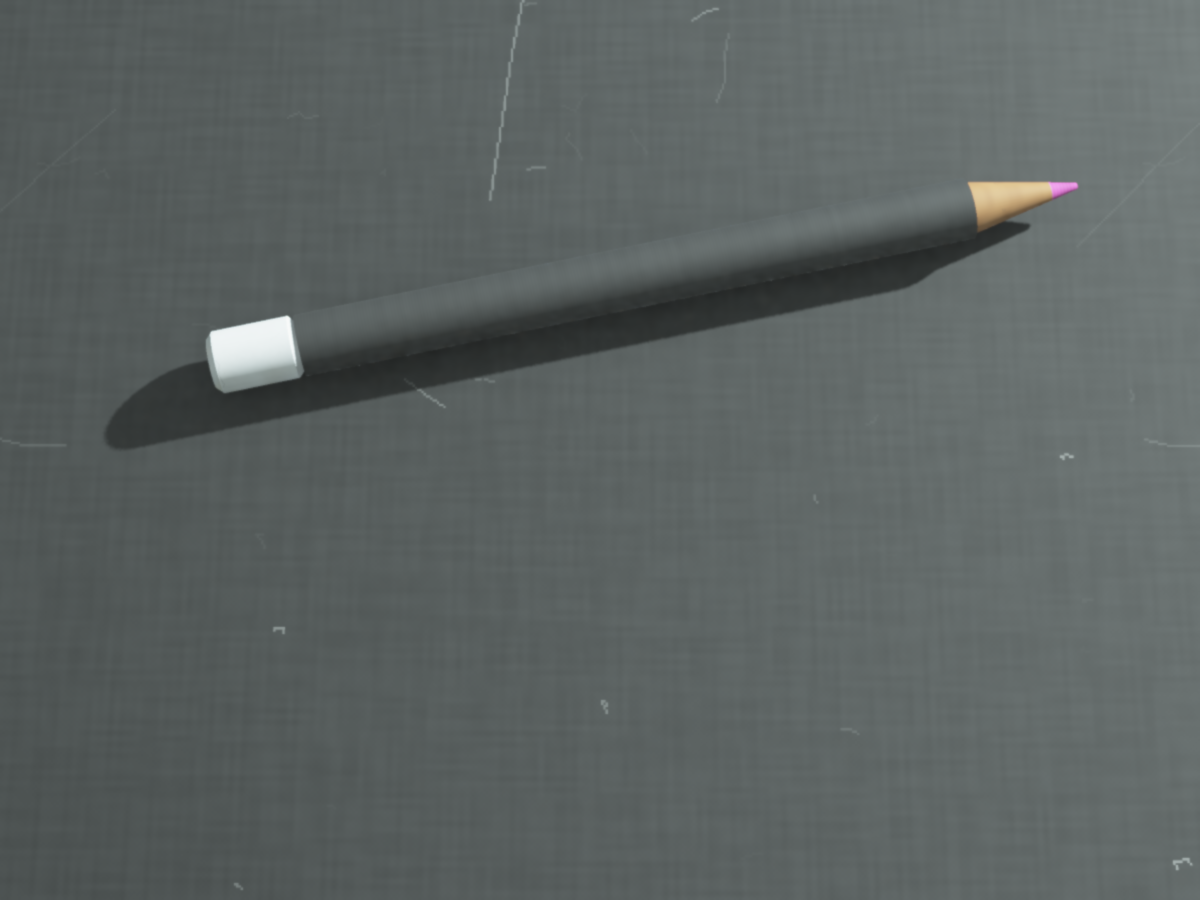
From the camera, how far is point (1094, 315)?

34.7 cm

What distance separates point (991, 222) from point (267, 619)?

12.7 cm

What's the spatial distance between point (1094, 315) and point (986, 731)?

6.8 cm

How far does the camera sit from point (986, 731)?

32.9 cm

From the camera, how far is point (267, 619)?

33.4 cm

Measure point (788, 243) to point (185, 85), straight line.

10.1 cm

